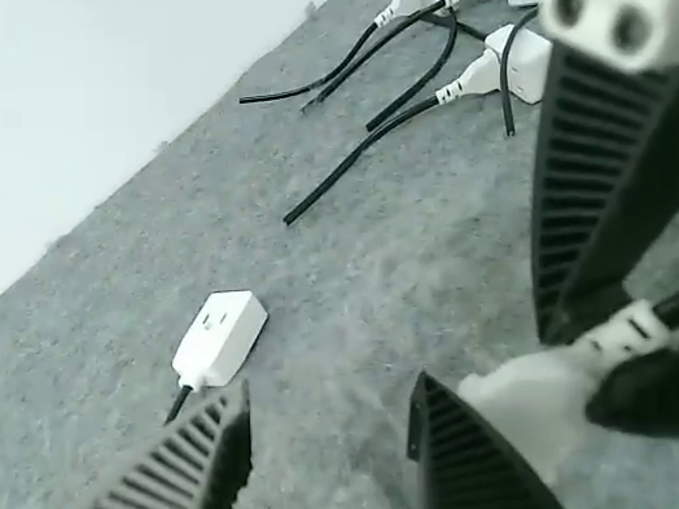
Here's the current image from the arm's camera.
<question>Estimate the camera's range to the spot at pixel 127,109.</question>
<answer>46.2 centimetres</answer>
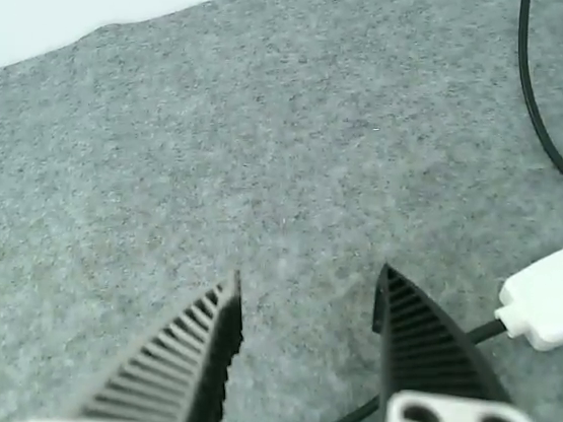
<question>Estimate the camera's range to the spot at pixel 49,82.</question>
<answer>34.3 centimetres</answer>
